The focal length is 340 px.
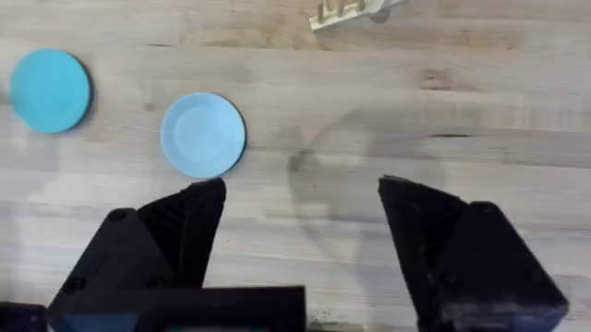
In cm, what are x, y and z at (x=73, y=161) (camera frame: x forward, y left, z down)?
(47.4, 31.8, 0.1)

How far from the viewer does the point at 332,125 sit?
0.447 metres

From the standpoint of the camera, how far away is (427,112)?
1.437 ft

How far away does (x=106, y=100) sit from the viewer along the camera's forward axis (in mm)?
466

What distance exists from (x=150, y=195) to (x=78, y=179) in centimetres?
10.5

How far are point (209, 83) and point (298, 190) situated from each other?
0.617ft

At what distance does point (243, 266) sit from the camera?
467 millimetres

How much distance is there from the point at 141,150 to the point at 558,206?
55.7 centimetres

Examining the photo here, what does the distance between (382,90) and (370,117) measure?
0.038m

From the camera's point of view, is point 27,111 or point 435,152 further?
point 27,111

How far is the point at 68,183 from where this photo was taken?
1.563ft

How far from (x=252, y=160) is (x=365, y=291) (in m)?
0.235

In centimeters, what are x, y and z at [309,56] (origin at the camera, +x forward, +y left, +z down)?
(44.3, -1.3, -13.7)

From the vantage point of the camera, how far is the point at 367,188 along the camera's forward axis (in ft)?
1.473

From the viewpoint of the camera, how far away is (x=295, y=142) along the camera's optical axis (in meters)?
0.452

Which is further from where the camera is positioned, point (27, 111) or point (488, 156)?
point (27, 111)

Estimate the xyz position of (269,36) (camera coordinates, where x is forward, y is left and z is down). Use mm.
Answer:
(446, 40, -165)

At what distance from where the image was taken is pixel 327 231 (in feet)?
1.497

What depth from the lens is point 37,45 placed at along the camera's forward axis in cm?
46.7

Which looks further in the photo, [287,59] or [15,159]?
[15,159]
